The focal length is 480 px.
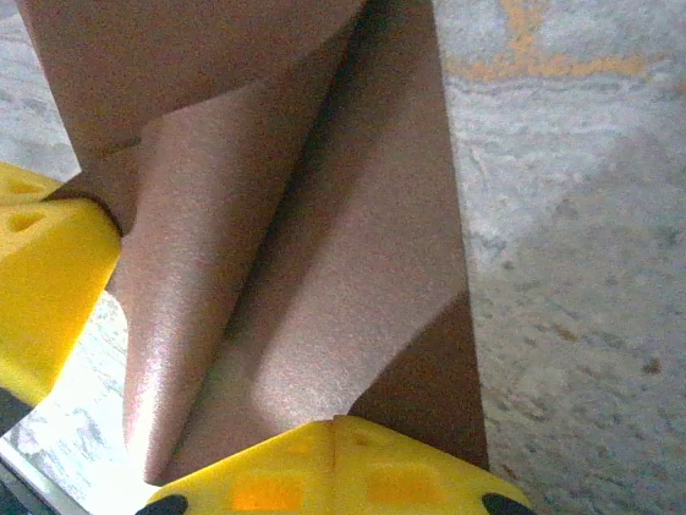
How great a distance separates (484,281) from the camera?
0.064 m

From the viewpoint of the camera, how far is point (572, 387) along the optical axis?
61mm

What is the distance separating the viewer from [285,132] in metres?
0.068

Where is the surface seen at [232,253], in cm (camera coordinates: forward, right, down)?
(8.2, -1.9, -0.1)

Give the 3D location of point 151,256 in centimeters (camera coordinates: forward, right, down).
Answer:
(9.0, -3.7, 0.0)

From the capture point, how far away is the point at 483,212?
61 millimetres

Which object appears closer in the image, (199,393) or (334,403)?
(334,403)

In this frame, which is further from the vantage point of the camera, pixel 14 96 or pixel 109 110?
pixel 14 96

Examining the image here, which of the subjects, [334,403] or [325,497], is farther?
[334,403]

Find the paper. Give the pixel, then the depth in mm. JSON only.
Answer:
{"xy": [340, 213], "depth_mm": 74}

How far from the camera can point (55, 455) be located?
0.858 feet

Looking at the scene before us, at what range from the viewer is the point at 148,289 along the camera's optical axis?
0.094m

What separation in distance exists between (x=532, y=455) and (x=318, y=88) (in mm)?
60

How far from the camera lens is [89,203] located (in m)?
0.097

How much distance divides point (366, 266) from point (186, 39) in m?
0.048

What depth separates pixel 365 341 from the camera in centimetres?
8.0

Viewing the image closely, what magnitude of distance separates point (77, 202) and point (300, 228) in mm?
51

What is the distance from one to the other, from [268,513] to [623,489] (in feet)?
0.151
